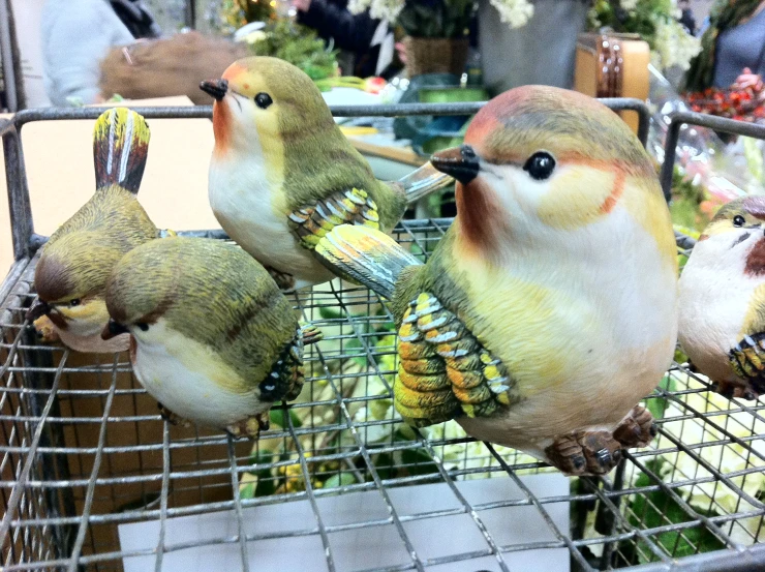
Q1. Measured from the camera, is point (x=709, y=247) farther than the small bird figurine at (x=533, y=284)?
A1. yes

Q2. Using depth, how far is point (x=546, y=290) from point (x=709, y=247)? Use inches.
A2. 3.9 in

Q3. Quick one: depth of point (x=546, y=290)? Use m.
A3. 0.283 m

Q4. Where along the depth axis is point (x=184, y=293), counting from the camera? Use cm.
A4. 30.5 cm

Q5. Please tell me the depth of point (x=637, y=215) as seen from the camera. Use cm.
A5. 27.6 cm

